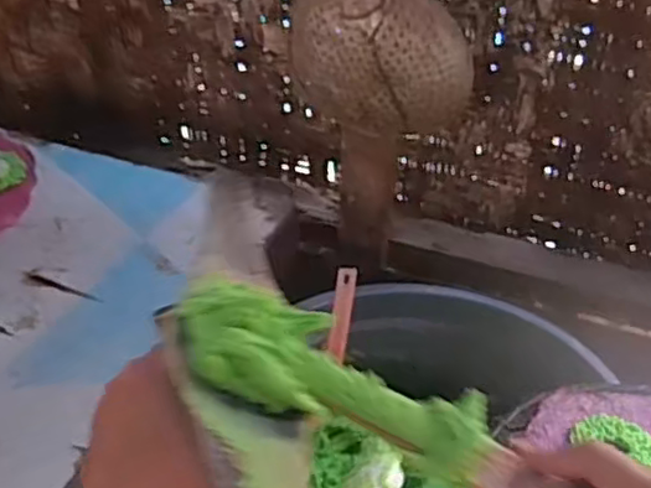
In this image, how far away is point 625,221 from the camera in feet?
3.036

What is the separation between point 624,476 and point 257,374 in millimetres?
175

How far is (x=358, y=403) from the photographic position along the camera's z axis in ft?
1.065

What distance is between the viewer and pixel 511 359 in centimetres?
80.3

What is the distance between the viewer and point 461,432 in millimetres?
329

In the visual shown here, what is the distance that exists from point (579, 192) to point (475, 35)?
0.232 m

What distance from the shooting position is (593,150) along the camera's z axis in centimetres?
90.6

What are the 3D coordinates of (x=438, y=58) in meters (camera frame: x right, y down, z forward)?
(0.108, -0.166, 0.712)

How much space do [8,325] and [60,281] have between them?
0.226 feet

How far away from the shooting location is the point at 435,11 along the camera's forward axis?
692 millimetres

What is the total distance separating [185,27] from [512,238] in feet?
1.625

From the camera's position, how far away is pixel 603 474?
12.93 inches

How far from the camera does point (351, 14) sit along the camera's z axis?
0.703 metres

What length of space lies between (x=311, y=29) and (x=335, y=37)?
0.096 ft

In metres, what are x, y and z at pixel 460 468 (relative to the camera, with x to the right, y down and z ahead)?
(0.063, 0.104, 0.329)

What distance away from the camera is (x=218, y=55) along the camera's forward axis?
40.17 inches

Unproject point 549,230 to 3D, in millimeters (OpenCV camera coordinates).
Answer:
(298, -14, 972)
